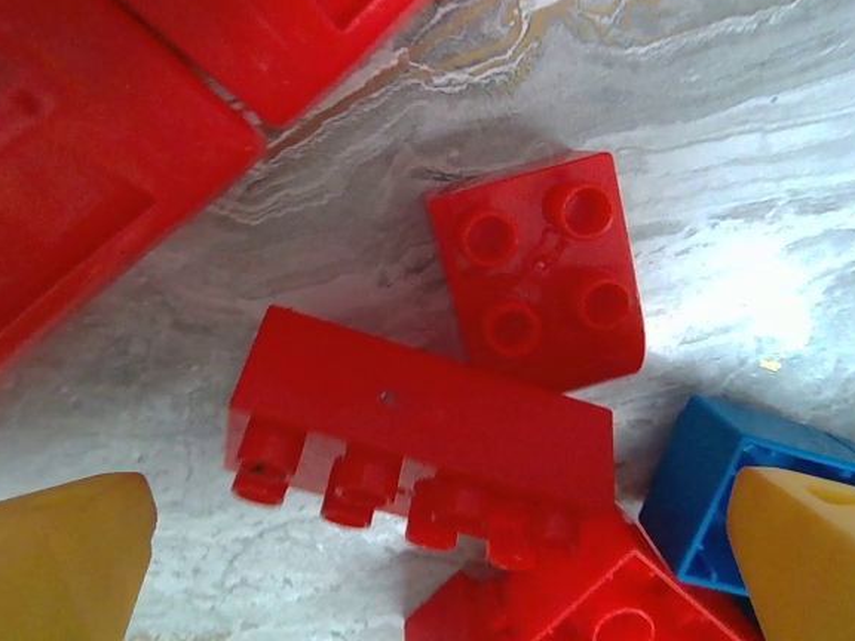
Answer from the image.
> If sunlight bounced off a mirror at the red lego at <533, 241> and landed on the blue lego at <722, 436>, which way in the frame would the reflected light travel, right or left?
Right
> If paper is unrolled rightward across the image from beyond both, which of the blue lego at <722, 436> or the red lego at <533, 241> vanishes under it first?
The red lego
